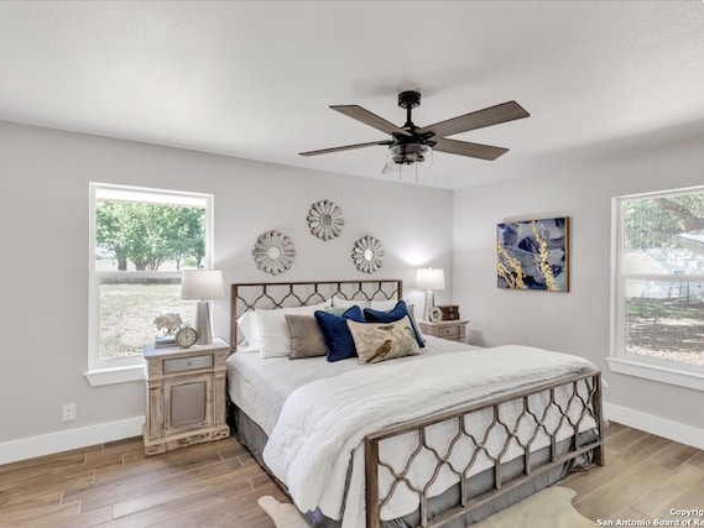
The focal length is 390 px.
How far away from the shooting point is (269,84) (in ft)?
7.09

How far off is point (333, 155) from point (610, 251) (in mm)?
2714

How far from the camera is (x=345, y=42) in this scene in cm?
176

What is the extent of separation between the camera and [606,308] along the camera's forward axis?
3.64 metres

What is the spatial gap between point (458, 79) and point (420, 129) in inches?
13.7

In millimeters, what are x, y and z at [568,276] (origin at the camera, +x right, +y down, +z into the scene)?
(2163, 124, 3906)

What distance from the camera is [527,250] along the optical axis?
4.27m

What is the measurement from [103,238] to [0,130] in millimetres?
960

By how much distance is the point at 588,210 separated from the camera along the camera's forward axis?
12.4 ft

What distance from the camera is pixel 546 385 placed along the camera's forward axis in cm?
236

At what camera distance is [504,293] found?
4.54 m

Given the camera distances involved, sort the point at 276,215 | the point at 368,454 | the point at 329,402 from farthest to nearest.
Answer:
the point at 276,215 → the point at 329,402 → the point at 368,454

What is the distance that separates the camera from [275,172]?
382 cm

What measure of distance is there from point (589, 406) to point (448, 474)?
134 cm

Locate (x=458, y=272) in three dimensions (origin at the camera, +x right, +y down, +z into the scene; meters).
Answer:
(1.40, 0.11, 5.13)

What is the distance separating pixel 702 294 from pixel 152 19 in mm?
4175

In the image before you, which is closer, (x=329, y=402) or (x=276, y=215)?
(x=329, y=402)

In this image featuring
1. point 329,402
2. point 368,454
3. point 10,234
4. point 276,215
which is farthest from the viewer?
point 276,215

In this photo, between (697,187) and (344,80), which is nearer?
(344,80)

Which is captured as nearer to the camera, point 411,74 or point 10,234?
point 411,74

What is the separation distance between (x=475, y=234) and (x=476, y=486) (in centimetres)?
336

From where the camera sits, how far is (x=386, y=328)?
3112 mm

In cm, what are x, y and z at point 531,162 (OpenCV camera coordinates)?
(174, -99, 378)
